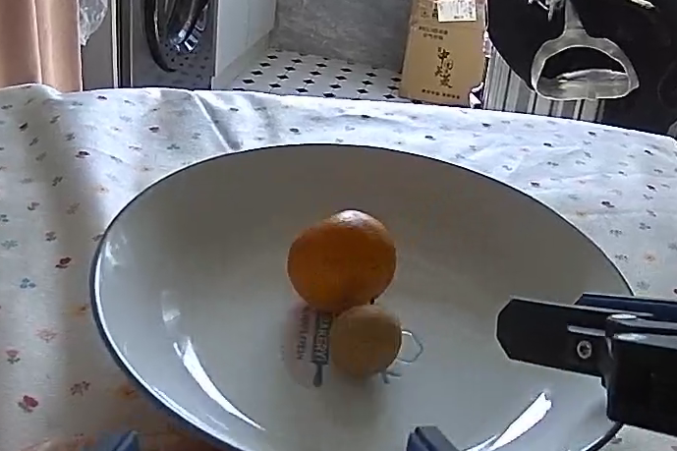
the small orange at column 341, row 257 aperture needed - 4.3 centimetres.
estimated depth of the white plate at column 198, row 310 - 28.2 centimetres.
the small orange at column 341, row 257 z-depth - 27.4 centimetres.
